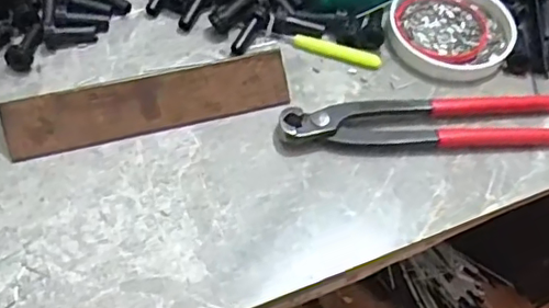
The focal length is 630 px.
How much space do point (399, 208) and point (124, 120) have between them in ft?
0.598

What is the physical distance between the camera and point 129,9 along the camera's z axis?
472mm

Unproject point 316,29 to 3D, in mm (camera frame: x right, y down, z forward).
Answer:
(31, -93, 469)

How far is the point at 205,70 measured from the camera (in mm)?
413

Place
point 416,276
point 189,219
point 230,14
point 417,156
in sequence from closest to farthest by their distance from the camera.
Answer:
point 189,219, point 417,156, point 230,14, point 416,276

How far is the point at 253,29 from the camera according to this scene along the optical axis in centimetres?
46.0

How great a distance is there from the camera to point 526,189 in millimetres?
404

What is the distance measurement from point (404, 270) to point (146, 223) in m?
0.919

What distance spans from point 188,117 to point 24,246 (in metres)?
0.129

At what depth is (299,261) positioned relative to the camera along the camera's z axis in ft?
1.192

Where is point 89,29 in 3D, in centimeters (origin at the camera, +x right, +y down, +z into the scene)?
(-13.3, -9.0, 44.7)

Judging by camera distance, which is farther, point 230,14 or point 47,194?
point 230,14

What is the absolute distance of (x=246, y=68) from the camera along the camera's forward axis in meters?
0.419

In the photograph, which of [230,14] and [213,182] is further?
[230,14]

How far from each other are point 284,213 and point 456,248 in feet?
2.842

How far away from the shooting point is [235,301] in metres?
0.346

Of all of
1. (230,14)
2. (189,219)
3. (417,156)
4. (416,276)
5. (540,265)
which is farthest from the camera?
(416,276)

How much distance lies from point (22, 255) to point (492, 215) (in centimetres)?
28.7

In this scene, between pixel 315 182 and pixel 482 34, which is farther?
pixel 482 34

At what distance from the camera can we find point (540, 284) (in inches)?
40.12

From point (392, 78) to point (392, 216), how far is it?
11.6 cm

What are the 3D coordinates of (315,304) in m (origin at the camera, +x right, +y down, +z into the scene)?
(0.076, 0.279, 1.162)

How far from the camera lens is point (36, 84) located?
1.406 feet
